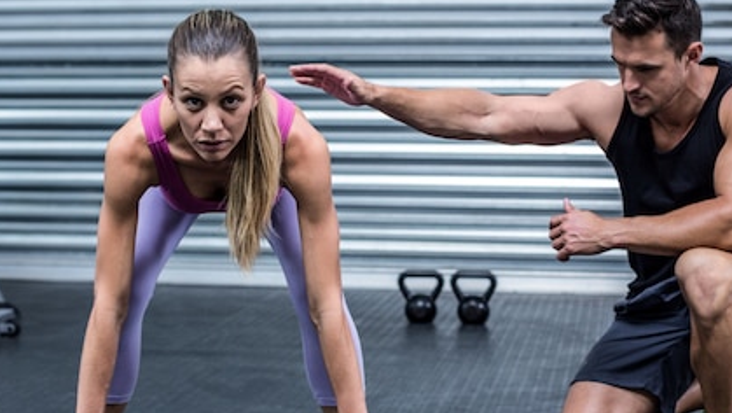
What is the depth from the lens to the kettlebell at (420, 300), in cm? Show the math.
Edge pixels: (420, 269), (420, 324)
Actual size parallel to the image plane ≈ 19.0 cm
Size in the image = 324 - 269 = 55 px
Focal length ≈ 1530 px
Depth = focal length · actual size / size in the image = 1530 · 19.0 / 55 = 528.5 cm
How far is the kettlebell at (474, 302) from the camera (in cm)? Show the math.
Edge pixels: (473, 269), (473, 326)
Actual size parallel to the image plane ≈ 19.2 cm
Size in the image = 326 - 269 = 57 px
Depth = focal length · actual size / size in the image = 1530 · 19.2 / 57 = 515.4 cm
